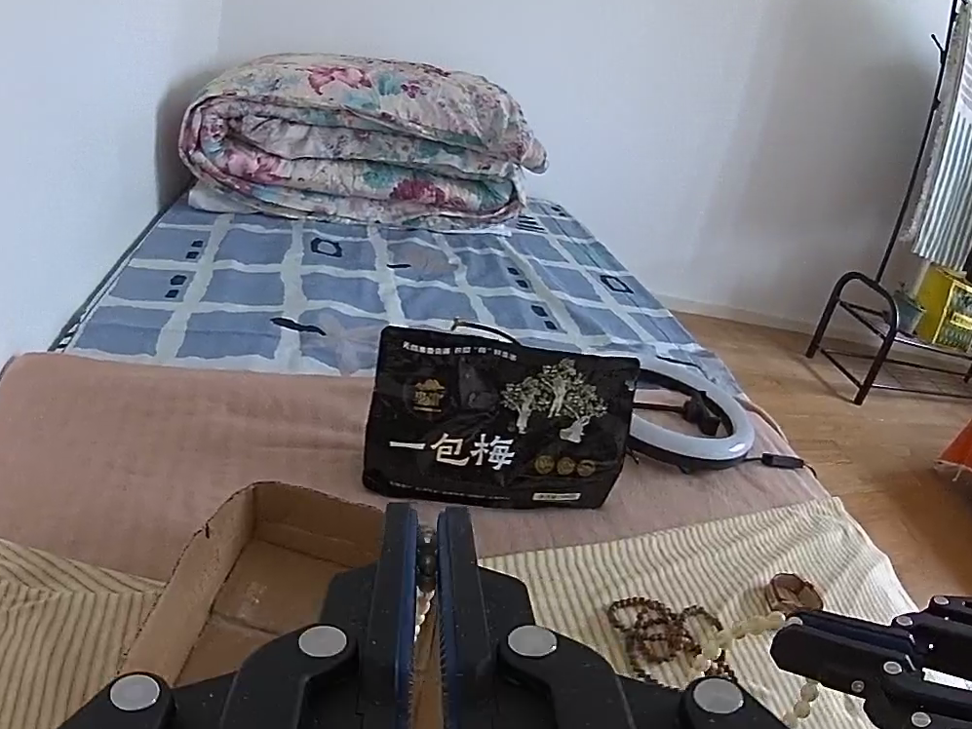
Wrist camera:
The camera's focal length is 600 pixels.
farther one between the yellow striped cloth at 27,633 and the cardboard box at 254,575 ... cardboard box
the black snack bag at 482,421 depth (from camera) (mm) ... 520
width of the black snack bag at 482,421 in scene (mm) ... 149
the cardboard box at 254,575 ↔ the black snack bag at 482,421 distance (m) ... 0.231
